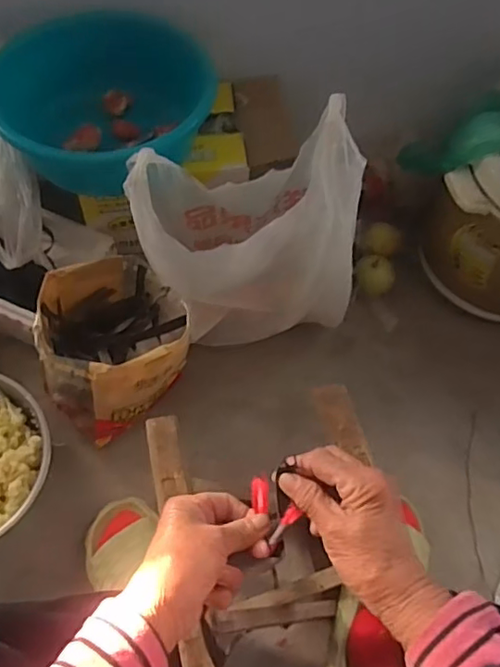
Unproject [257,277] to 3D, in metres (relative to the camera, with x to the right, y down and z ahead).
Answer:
(0.011, -0.078, 0.803)

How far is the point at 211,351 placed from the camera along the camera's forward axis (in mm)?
877

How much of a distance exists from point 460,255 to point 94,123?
608 mm

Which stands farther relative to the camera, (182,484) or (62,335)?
(62,335)

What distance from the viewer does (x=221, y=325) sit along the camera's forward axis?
875 mm

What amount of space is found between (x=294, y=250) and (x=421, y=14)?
1.597 ft

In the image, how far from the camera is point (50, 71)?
850 mm

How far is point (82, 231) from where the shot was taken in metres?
0.956

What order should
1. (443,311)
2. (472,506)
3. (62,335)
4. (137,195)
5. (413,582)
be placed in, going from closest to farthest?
(413,582), (137,195), (62,335), (472,506), (443,311)

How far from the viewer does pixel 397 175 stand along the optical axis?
101.7 centimetres

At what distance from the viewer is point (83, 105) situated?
2.918ft

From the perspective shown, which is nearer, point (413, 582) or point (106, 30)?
point (413, 582)

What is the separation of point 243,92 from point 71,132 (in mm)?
296

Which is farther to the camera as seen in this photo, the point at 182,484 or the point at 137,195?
the point at 137,195

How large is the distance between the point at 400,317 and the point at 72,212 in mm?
598

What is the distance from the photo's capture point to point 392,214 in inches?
41.08

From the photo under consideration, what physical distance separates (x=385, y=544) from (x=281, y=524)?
86mm

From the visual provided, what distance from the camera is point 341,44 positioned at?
986 mm

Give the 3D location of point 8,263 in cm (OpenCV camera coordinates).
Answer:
(-34.9, -10.1, 82.7)

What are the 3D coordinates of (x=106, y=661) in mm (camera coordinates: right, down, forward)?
(-85, 195, 342)

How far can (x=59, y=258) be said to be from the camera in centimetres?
96.6

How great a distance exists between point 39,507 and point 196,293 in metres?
0.359

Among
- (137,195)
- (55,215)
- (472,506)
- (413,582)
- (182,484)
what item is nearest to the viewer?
(413,582)
